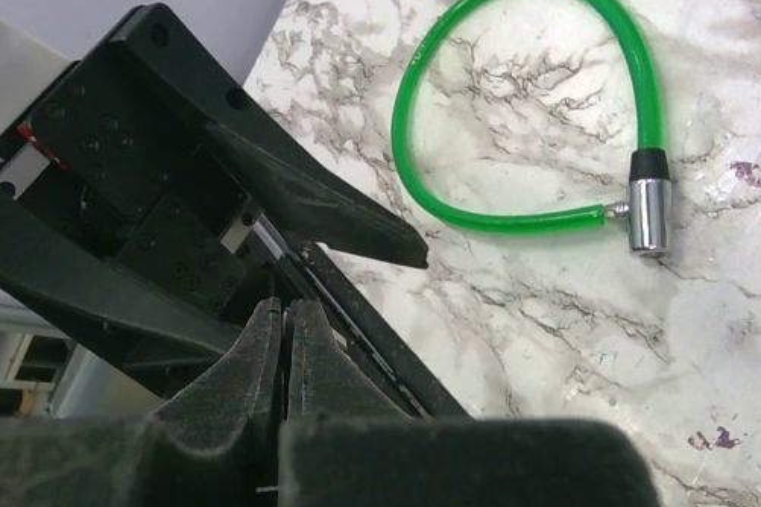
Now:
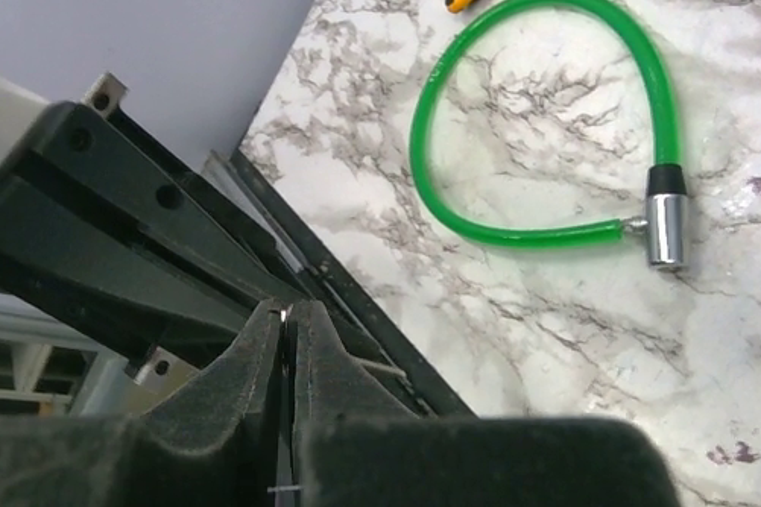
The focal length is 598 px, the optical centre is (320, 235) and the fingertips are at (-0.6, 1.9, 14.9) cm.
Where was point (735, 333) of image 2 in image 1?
[717, 318]
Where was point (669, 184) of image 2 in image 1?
[652, 169]
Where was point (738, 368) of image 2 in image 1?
[719, 353]
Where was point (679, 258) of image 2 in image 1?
[662, 244]
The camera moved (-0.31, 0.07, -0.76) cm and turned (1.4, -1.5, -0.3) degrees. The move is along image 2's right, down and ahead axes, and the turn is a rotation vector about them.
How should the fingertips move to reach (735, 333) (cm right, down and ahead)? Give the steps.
In image 1: (717, 318)
Lens distortion: small
With the camera's turn undone = (717, 318) rotated by (-1.4, 1.5, 0.3) degrees = (741, 337)
Shift in x = 741 − 735 = 6 px, too small to triangulate
Depth ≈ 29.9 cm
Right of the camera ≈ 21.1 cm
Down from the camera ≈ 5.0 cm
Offset = (right, down, depth) − fingertips = (21.1, 5.0, 29.9) − (-0.6, 1.9, 14.9) = (21.7, 3.1, 15.0) cm
Between the fingers? no
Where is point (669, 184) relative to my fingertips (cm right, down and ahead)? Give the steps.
In image 1: (652, 169)
Lens distortion: small
With the camera's turn undone = (652, 169) rotated by (-1.4, 1.5, 0.3) degrees = (672, 185)
Shift in x = 672 − 669 = 3 px, too small to triangulate
Depth ≈ 32.2 cm
Right of the camera ≈ 19.0 cm
Down from the camera ≈ -2.8 cm
Offset = (right, down, depth) − fingertips = (19.0, -2.8, 32.2) − (-0.6, 1.9, 14.9) = (19.6, -4.7, 17.3) cm
Between the fingers? no
